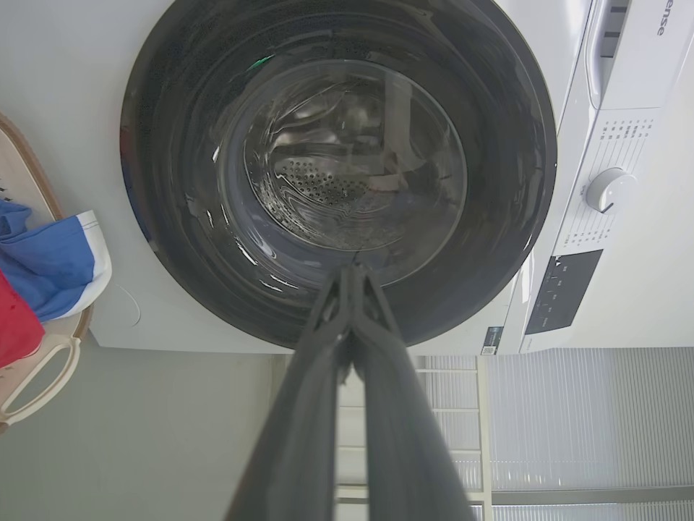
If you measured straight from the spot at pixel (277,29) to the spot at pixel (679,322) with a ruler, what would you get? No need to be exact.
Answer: That's roughly 797 mm.
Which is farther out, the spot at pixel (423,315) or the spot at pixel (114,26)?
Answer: Probably the spot at pixel (423,315).
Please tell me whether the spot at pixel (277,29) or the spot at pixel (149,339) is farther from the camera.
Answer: The more distant is the spot at pixel (149,339).
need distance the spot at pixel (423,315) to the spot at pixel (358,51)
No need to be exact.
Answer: About 342 mm, straight-line.
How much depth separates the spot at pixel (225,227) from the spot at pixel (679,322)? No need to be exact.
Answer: The spot at pixel (679,322) is 128 mm farther back.
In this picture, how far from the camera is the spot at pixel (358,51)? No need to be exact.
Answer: Its depth is about 357 mm.
